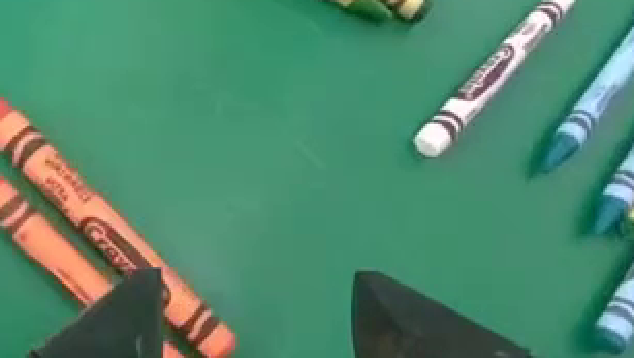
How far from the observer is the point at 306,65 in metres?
0.197

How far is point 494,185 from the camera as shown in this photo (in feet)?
0.696

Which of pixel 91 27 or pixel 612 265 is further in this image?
pixel 612 265

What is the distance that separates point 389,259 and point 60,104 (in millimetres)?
98

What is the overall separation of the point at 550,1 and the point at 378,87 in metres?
0.071

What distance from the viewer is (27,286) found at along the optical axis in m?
0.150

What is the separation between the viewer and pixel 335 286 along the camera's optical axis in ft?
0.599

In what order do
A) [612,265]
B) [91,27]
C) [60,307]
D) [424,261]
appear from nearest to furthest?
[60,307], [91,27], [424,261], [612,265]

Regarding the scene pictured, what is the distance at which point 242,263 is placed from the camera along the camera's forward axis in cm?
17.3

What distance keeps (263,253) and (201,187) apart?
24mm

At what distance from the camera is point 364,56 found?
0.676 ft

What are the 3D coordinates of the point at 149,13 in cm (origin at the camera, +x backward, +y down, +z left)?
(-18.1, -4.6, 4.7)

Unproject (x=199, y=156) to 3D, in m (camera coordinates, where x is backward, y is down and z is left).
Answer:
(-0.176, -0.006, 0.032)

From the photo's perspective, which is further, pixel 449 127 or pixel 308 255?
pixel 449 127

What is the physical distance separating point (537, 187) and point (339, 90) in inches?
2.73

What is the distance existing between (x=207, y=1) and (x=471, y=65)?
0.283ft

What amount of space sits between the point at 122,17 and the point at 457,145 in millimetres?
105

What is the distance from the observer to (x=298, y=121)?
7.52 inches

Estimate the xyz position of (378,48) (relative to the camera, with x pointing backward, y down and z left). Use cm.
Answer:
(-20.9, -3.9, -1.8)

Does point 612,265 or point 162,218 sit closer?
point 162,218

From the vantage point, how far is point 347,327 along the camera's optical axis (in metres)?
0.181

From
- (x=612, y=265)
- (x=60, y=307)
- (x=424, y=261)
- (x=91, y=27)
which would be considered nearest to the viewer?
(x=60, y=307)

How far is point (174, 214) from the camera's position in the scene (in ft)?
0.555
